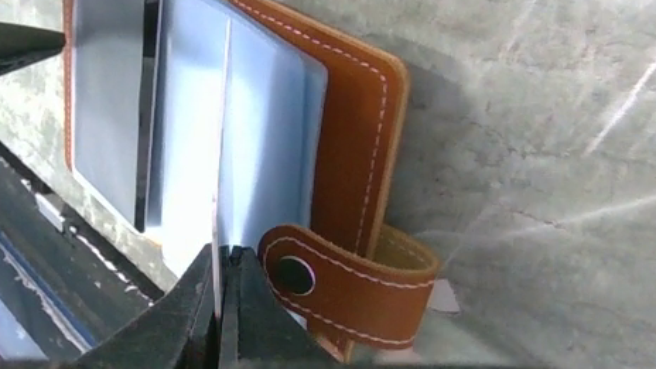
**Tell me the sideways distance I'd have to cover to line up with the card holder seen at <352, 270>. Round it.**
3 cm right, approximately.

